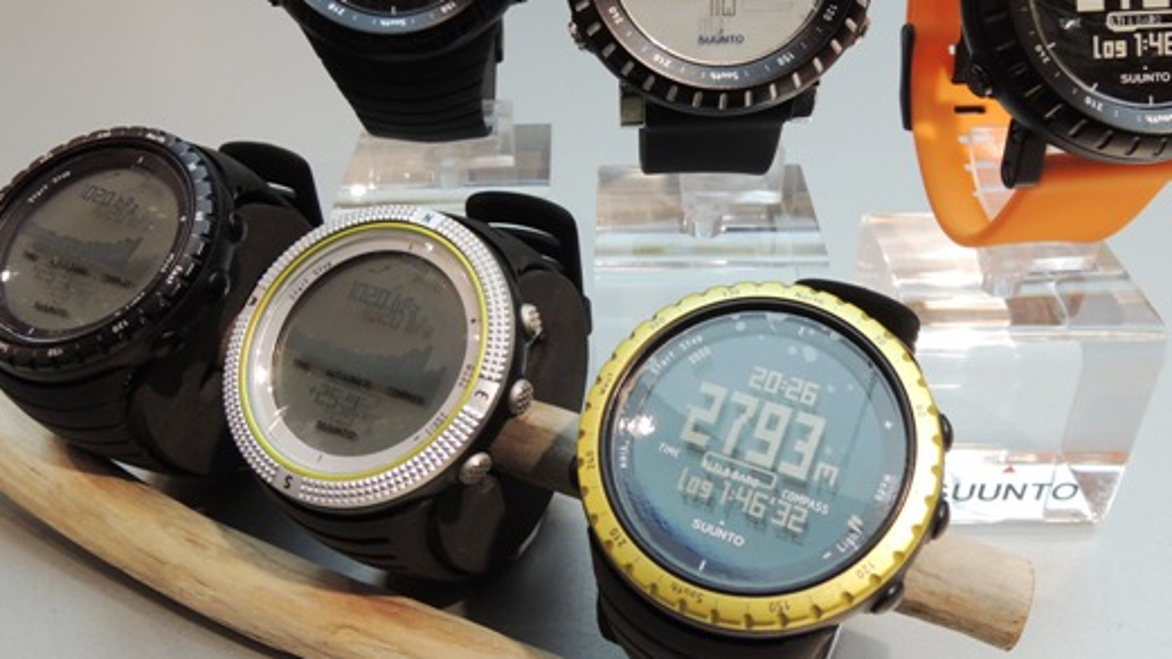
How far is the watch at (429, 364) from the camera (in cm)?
18.3
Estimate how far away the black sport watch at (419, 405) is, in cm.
18.3
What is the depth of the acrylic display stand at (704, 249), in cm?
21.7
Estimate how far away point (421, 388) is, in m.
0.157
